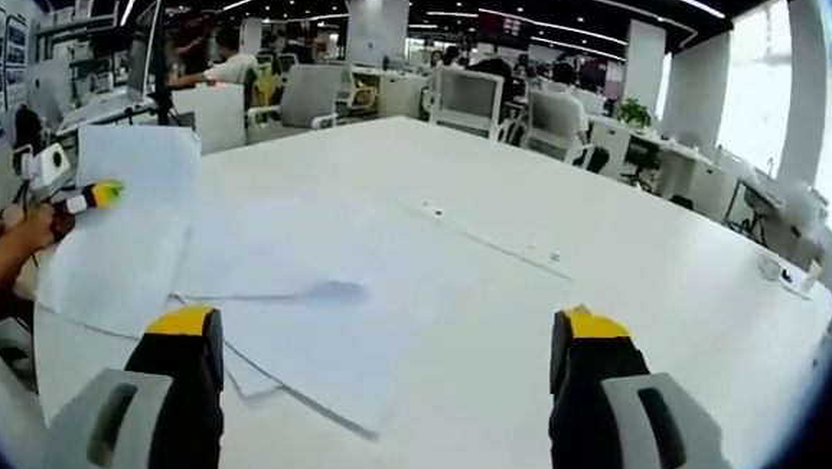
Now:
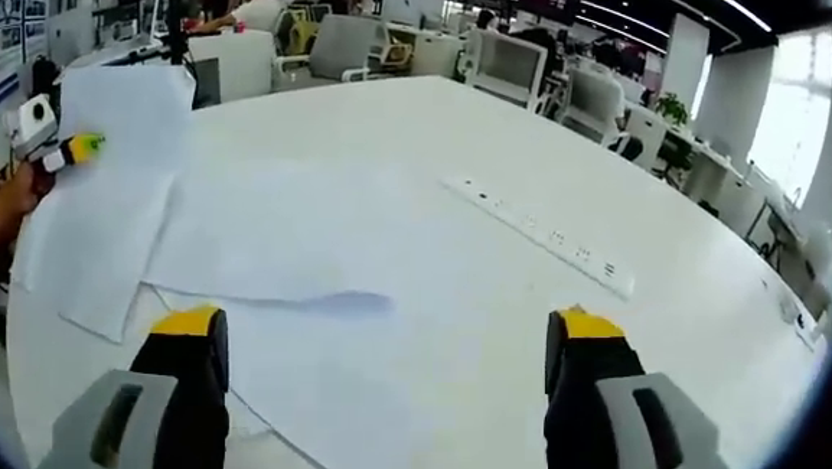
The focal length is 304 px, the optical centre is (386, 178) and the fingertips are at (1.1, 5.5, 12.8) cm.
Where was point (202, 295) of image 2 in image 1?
[218, 298]
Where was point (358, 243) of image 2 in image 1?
[341, 255]
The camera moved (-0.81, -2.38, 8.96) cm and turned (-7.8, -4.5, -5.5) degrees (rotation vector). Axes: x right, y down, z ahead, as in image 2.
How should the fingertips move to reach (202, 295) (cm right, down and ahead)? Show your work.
Match in image 1: (218, 298)
Lens distortion: large, but it has little effect on this depth
Without the rotation = (218, 298) rotated by (7.8, 4.5, 5.5) degrees = (246, 235)
Parallax in y = 235 - 295 = -60 px
Pixels from centre = 235 - 178 = 57 px
Depth = (focal length * move down - pixels from centre * move ahead) / parallax = (304 * (-2.38) - 57 * 8.96) / (-60) = (-723.52 - 510.72) / (-60) = -1234.24 / (-60) = 20.6 cm
Right of the camera ≈ -15.3 cm
Down from the camera ≈ 9.7 cm
From the fingertips = (right, down, depth) - fingertips = (-15.3, 9.7, 20.6) - (1.1, 5.5, 12.8) = (-16.4, 4.2, 7.8) cm
Would closing now pinch that exact spot? no
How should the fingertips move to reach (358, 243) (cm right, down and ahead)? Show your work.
Match in image 1: (341, 255)
Lens distortion: small
Without the rotation = (341, 255) rotated by (7.8, 4.5, 5.5) degrees = (361, 208)
Parallax in y = 208 - 243 = -35 px
Pixels from centre = 208 - 178 = 30 px
Depth = (focal length * move down - pixels from centre * move ahead) / parallax = (304 * (-2.38) - 30 * 8.96) / (-35) = (-723.52 - 268.8) / (-35) = -992.32 / (-35) = 28.4 cm
Right of the camera ≈ -2.7 cm
Down from the camera ≈ 6.2 cm
From the fingertips = (right, down, depth) - fingertips = (-2.7, 6.2, 28.4) - (1.1, 5.5, 12.8) = (-3.8, 0.7, 15.6) cm
Would closing now pinch that exact spot? no
